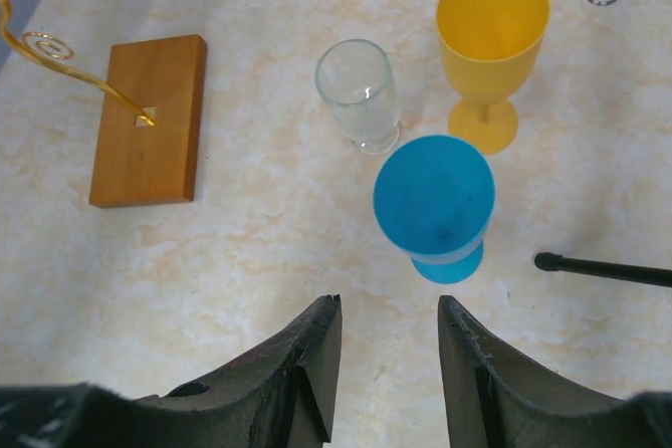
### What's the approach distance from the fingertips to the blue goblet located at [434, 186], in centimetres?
Still 17.1 cm.

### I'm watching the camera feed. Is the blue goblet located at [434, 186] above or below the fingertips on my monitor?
In the 2D image, the blue goblet located at [434, 186] is above the fingertips.

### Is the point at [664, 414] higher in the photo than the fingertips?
No.

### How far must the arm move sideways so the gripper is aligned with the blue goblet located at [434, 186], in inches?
Should be 1.3 in right.

